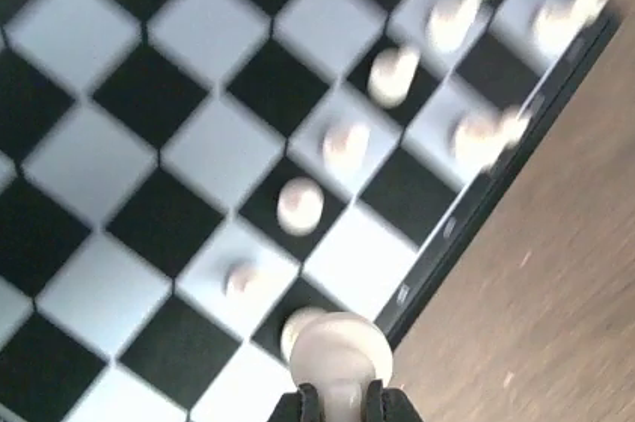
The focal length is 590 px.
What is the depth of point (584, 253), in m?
0.260
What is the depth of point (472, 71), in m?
0.235
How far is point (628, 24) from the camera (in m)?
0.274
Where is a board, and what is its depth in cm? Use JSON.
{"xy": [91, 97], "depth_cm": 20.2}
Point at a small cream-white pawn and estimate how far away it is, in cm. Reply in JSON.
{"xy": [392, 67], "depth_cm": 21.0}
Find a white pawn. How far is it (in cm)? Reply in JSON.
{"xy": [453, 15], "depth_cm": 22.7}
